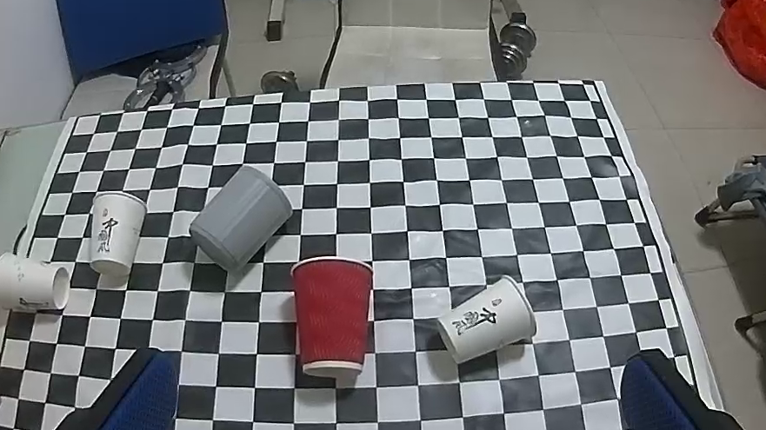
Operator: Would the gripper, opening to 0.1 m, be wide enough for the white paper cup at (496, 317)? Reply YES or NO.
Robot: YES
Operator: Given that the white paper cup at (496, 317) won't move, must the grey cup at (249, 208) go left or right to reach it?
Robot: right
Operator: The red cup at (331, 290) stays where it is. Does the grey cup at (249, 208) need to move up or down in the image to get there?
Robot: down
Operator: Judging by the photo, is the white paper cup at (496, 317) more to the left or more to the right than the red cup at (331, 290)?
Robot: right
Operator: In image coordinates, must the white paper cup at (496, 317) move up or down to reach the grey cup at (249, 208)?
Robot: up
